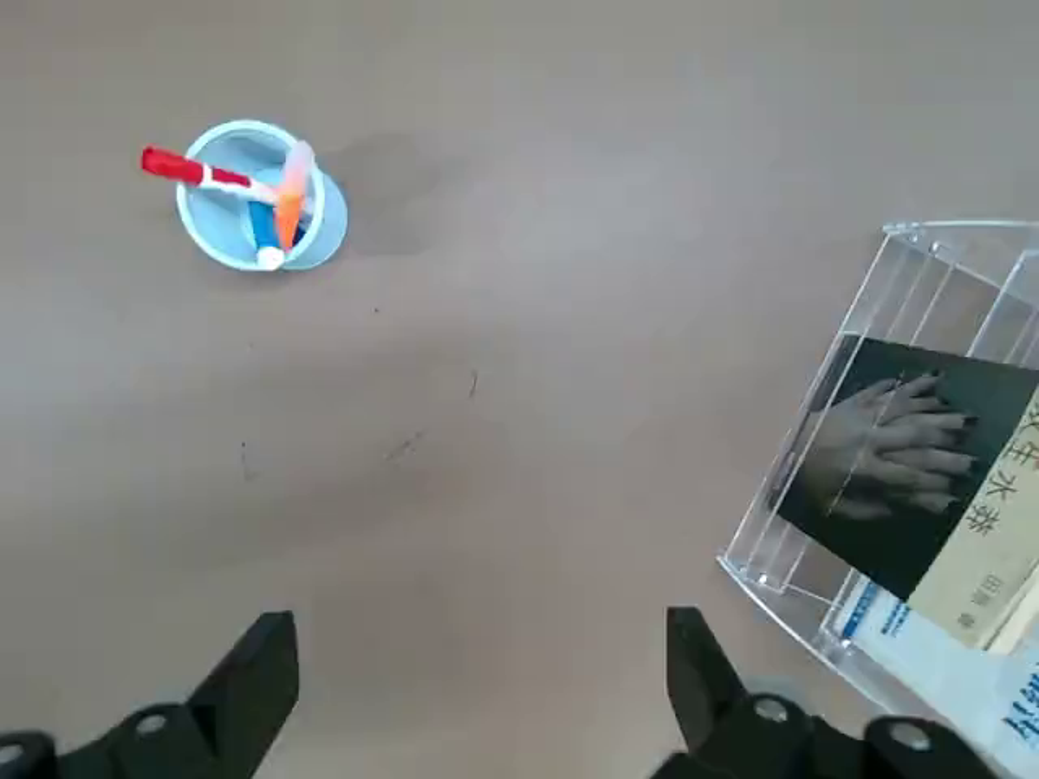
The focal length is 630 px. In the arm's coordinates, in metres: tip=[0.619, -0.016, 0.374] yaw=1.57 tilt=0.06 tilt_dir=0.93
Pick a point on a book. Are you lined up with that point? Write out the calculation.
Book: pixel (901, 464)
Going straight down, the gripper lands at: (492, 393)
Gap right in the picture ≈ 0.284 m
Gap up in the picture ≈ -0.041 m
Picture right, in the arm's axes = (cos(yaw), sin(yaw)) = (cos(1.57), sin(1.57)) = (0.001, 1.000)
Picture up, in the arm's axes = (-sin(yaw), cos(yaw)) = (-1.000, 0.001)
Move = gap right × picture right + gap up × picture up = 0.284 × (0.001, 1.000) + (-0.041) × (-1.000, 0.001) = (0.041, 0.284) m
Target = tip + move = (0.619, -0.016) + (0.041, 0.284) = (0.660, 0.268) m
Distance to move = √(0.041² + 0.284²) = 0.287 m
Lined up (within 0.02 m)? 0.287 ≥ 0.02, so no
